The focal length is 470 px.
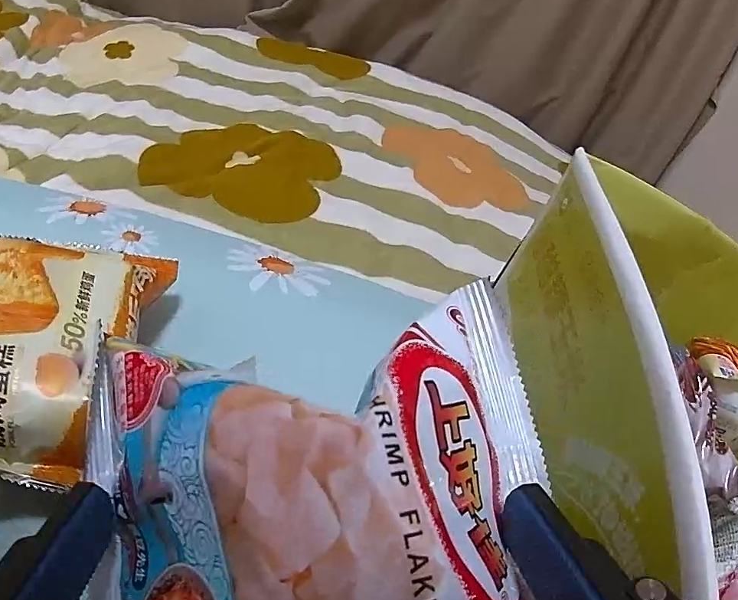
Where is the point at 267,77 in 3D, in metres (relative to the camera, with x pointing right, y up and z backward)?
(-0.188, 0.453, -0.860)

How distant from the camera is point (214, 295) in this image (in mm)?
235

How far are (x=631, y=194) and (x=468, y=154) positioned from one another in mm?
702

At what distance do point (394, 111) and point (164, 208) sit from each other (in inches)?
22.07

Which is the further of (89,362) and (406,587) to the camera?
(89,362)

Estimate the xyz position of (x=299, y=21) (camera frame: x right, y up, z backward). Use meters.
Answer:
(-0.159, 0.767, -1.114)

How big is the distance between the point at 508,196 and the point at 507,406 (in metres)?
0.782

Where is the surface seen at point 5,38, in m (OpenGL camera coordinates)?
(-0.753, 0.615, -0.681)

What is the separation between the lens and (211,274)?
0.245 meters

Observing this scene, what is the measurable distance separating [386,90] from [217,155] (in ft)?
1.582

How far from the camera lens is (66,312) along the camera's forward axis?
0.137 m

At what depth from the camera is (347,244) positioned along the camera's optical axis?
0.594m

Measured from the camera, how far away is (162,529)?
86 mm

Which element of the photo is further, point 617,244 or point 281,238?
point 281,238

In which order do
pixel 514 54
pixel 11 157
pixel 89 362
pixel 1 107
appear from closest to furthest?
pixel 89 362 < pixel 11 157 < pixel 1 107 < pixel 514 54

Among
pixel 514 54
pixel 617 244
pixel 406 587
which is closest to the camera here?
pixel 406 587

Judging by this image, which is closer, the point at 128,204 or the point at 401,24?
the point at 128,204

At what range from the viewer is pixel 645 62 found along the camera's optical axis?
104.4 cm

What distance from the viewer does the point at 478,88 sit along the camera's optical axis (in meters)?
1.220

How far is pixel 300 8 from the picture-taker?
107.3cm

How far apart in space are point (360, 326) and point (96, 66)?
0.861 m

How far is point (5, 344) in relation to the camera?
4.72 inches

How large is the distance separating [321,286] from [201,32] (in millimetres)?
959
